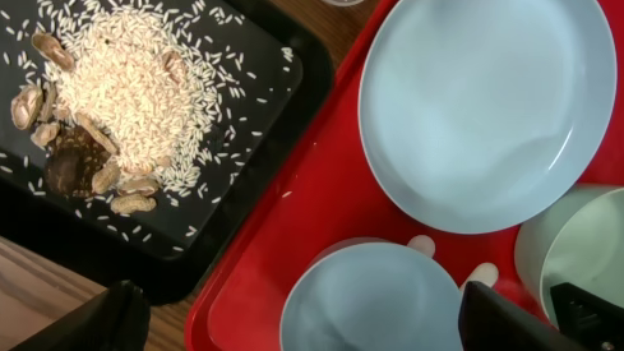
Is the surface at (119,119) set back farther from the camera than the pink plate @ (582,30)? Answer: Not in the image
Point to a blue-green bowl. Answer: (374,314)
how far away is the surface at (171,162) from the camera in this shot
In centimeters, please. Leave out the unit. Answer: 26.4
For the surface at (489,296) and the red serving tray @ (280,246), whose distance to the camera is larger? Answer: red serving tray @ (280,246)
Is the pale blue plate @ (489,84) more than 10 cm from where the picture was taken? Answer: Yes
